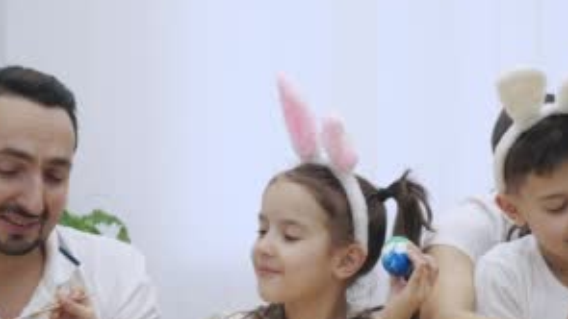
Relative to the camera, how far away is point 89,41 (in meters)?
4.00

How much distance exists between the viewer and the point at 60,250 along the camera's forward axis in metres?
2.59

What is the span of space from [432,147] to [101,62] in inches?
35.1

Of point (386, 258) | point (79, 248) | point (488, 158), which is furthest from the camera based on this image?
point (488, 158)

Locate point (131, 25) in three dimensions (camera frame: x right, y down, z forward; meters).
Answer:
(-0.40, -0.35, 4.01)

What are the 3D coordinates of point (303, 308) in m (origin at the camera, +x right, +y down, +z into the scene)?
(0.03, 0.25, 2.51)

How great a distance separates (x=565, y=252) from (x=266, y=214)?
526 mm

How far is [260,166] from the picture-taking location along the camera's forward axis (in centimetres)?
396

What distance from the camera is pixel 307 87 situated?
13.0 feet

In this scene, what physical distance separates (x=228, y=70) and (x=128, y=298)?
4.86 feet

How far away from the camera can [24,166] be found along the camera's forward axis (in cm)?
243

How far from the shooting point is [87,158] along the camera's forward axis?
3.98 m

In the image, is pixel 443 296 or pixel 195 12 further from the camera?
pixel 195 12

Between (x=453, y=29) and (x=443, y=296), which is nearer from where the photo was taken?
(x=443, y=296)

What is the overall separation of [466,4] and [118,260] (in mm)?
1643

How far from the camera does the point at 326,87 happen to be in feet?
13.0

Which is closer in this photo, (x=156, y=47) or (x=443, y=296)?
(x=443, y=296)

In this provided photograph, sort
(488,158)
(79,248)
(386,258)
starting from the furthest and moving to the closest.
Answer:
(488,158)
(79,248)
(386,258)

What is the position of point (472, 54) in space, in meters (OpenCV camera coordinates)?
(0.50, -0.28, 3.99)

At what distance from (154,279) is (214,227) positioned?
0.21m

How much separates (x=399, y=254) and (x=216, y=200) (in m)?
1.84

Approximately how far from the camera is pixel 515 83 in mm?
2058

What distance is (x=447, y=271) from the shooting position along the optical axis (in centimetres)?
234
